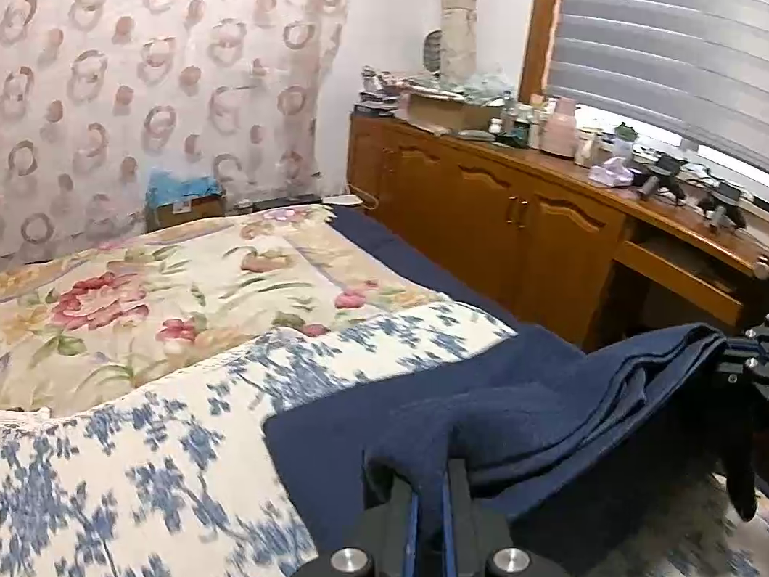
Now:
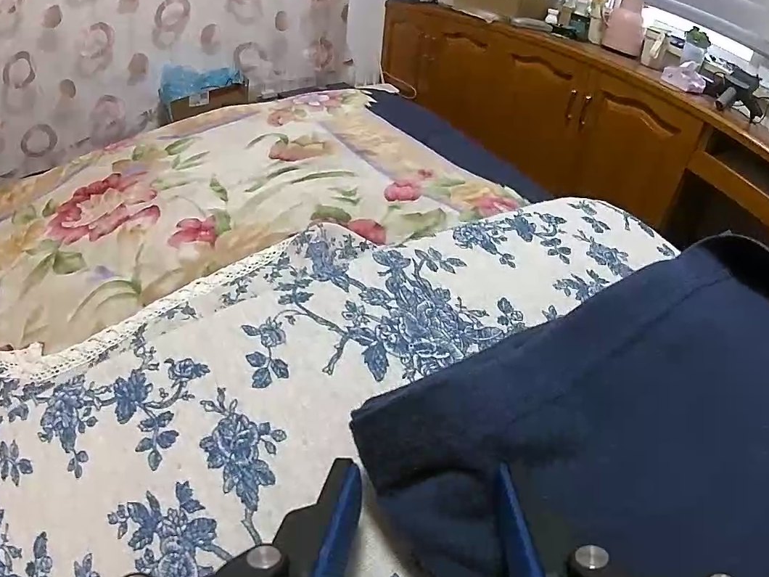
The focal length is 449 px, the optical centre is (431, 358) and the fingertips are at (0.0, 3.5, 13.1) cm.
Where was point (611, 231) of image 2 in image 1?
[458, 323]
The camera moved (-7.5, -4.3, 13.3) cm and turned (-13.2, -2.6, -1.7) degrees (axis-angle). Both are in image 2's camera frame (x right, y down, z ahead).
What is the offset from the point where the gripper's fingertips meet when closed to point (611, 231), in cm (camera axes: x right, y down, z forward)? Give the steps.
Match in image 1: (458, 323)
Lens distortion: too large to triangulate
Estimated depth ≈ 28.0 cm
Right of the camera ≈ 12.2 cm
Down from the camera ≈ -8.7 cm
Offset = (right, down, depth) - fingertips = (12.2, -8.7, 28.0) - (0.0, 3.5, 13.1) = (12.2, -12.2, 14.9) cm
Between the fingers? no
